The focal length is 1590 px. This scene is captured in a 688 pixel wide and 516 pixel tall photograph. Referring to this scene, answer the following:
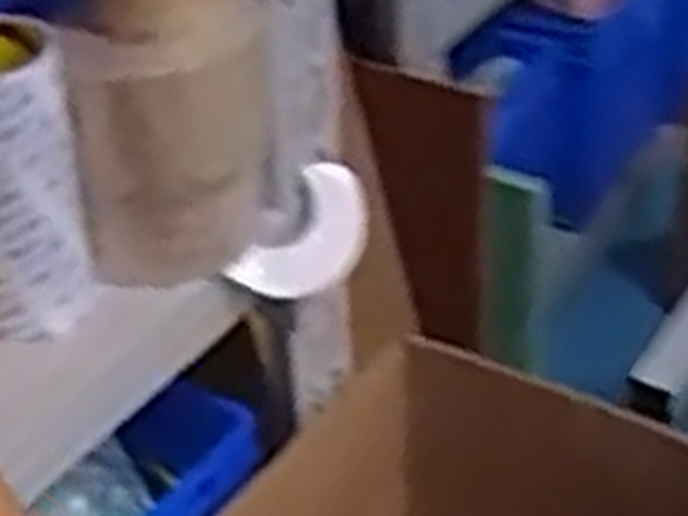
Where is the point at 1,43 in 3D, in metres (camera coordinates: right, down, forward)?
(-0.237, -0.149, 1.098)

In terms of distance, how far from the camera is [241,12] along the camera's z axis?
3.871 ft

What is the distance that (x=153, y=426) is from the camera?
1.509 m

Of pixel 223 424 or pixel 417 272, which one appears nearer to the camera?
pixel 223 424

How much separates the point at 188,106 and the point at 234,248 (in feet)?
0.409

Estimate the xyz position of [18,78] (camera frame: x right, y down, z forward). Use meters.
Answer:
(-0.216, -0.120, 1.059)

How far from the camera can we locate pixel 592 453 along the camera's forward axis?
137.1cm

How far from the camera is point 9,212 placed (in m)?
1.104

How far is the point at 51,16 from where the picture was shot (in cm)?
111.1

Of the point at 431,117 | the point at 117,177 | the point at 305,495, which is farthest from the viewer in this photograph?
the point at 431,117

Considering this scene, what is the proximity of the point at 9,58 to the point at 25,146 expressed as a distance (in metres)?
0.068

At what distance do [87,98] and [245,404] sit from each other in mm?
464

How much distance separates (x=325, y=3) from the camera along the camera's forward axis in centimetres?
123.9

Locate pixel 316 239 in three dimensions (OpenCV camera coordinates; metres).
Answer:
(-0.023, -0.016, 1.319)

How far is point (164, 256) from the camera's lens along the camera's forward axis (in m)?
1.180

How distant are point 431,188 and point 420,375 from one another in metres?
0.256

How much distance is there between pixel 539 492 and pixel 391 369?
0.180 meters

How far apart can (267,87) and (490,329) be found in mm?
540

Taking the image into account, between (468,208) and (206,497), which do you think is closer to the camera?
(206,497)

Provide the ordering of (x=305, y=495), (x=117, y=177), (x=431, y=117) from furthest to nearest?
(x=431, y=117) → (x=305, y=495) → (x=117, y=177)

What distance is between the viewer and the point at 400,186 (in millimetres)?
1682

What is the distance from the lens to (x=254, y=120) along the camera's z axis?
1214 millimetres

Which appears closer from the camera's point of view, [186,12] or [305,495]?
[186,12]
